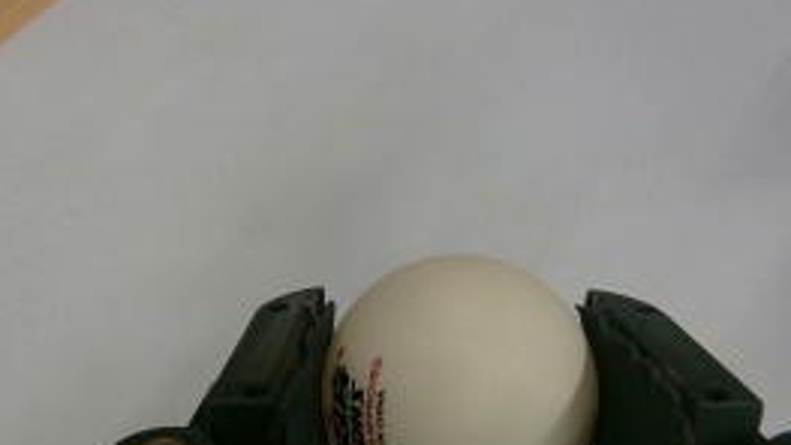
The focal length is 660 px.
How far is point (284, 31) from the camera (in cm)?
30.3
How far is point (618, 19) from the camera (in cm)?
31.2
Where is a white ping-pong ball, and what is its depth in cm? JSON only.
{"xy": [458, 395], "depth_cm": 7.2}
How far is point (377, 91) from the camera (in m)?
0.29
